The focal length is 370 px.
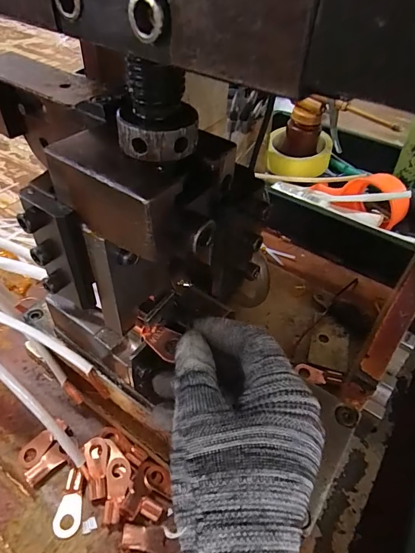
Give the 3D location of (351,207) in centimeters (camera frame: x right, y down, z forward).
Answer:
(18.0, -8.7, 46.7)

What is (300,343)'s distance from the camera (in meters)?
0.364

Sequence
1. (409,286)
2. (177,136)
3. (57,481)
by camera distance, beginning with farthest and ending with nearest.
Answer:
(57,481), (409,286), (177,136)

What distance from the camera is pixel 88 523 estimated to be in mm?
268

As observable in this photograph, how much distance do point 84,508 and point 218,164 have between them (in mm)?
268

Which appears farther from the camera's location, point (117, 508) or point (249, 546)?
point (117, 508)

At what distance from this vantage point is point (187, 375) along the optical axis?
0.184m

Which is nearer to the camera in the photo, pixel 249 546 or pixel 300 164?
pixel 249 546

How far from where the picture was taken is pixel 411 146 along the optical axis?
488 mm

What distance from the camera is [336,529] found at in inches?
10.26

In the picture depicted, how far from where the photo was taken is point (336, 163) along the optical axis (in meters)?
0.549

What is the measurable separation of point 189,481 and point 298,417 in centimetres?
5.3

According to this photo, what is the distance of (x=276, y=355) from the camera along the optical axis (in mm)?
187

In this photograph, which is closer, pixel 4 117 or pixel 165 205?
pixel 165 205

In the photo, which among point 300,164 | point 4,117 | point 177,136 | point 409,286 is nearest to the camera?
point 177,136

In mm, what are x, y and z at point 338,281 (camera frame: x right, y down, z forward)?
(159, 6, 454)

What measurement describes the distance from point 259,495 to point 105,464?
18.2 centimetres

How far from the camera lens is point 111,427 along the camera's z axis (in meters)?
0.313

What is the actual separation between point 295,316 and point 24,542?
29.2 centimetres

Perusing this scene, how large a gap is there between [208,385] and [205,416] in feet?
0.061

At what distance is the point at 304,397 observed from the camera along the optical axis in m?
0.167

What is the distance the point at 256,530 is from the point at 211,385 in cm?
6.2

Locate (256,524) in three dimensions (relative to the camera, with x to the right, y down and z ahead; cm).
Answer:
(1.9, 9.3, 14.0)
